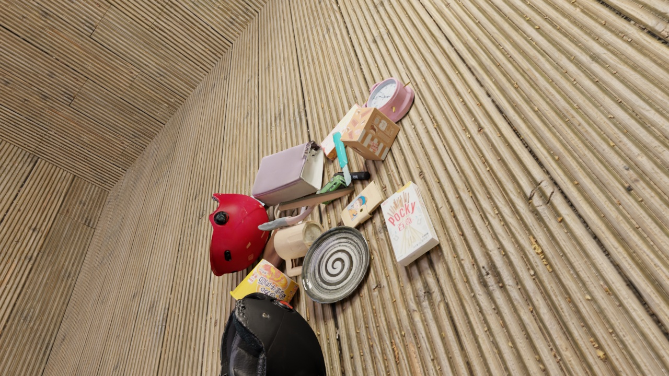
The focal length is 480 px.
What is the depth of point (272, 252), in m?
1.244
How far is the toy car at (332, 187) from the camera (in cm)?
120.3
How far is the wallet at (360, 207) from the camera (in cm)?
109.4
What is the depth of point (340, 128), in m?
1.309
